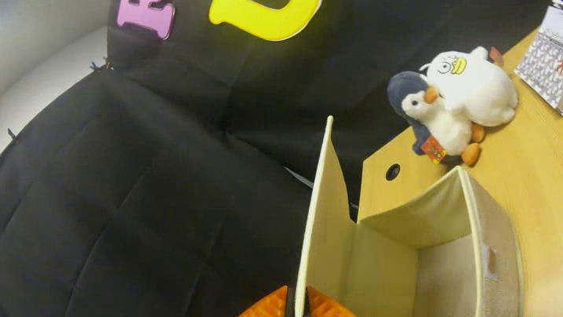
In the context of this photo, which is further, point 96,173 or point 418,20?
point 96,173

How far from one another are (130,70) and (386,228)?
3.733 feet

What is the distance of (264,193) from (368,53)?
2.108 feet

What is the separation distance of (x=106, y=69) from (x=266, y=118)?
822 millimetres

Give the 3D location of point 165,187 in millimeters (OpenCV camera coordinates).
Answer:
(-387, 102, 788)

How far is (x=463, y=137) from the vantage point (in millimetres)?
395

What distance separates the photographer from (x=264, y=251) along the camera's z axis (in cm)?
82.2

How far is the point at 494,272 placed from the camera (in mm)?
151

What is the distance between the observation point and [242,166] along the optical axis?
95.8cm

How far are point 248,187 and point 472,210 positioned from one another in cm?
79.4

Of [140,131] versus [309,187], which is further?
[309,187]

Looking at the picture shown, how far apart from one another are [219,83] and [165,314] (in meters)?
0.864

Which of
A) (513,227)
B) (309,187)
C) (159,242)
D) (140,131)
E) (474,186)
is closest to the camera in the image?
(474,186)

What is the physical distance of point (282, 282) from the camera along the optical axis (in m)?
0.787

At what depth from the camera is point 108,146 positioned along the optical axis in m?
0.762

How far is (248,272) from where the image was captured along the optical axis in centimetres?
75.6

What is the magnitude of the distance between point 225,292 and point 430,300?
610mm

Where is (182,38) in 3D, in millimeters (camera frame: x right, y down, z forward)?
(-335, -474, 736)

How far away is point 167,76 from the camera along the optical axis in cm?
89.0

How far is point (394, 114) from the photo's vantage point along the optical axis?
2.338 ft

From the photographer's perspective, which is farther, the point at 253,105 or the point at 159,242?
the point at 253,105

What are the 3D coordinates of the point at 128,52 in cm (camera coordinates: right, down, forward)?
(-62.6, -52.1, 84.0)

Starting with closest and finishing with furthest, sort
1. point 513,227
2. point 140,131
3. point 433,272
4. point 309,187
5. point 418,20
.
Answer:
point 513,227 → point 433,272 → point 418,20 → point 140,131 → point 309,187
